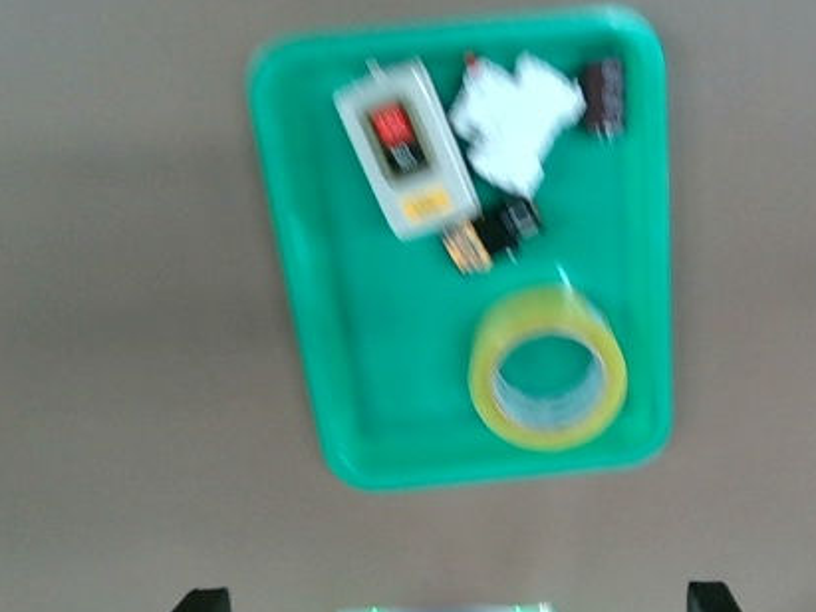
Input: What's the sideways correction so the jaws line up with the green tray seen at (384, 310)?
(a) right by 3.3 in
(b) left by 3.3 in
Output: b
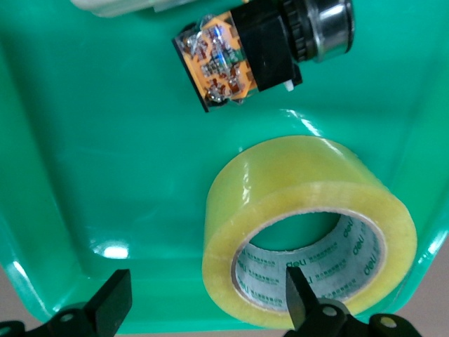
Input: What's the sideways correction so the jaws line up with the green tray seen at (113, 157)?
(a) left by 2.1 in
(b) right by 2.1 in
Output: a
